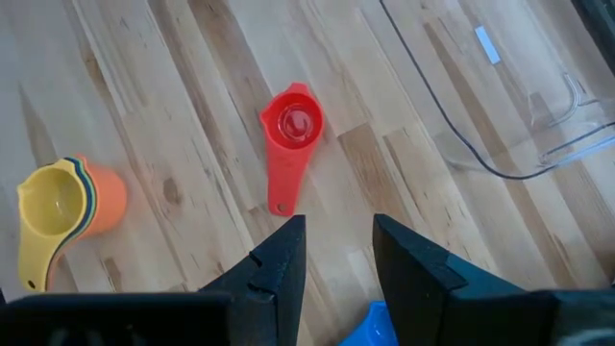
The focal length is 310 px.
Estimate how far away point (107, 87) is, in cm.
37.2
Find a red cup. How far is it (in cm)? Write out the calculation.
Position in the image: (291, 115)
Opposite edges: (289, 87), (298, 192)
Apparent span = sqrt((298 - 289)**2 + (192 - 87)**2) = 105 px
Physical span ~ 10.7 cm
Distance = focal length * physical span / apparent span = 310 * 10.7 / 105 = 31.6 cm
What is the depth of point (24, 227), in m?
0.303
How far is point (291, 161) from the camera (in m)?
0.315
